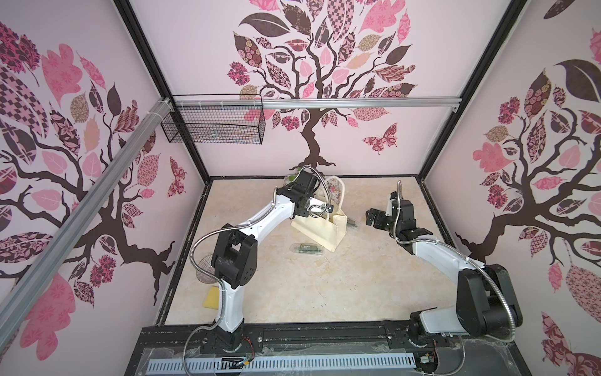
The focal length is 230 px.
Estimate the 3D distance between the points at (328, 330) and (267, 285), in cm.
27.0
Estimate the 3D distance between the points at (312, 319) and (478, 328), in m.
0.505
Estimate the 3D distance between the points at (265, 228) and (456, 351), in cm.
74.0
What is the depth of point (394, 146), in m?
1.160
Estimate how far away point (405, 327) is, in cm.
76.4
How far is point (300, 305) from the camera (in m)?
0.826
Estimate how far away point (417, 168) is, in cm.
125.7
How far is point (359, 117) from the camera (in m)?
1.029
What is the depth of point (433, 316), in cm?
63.6
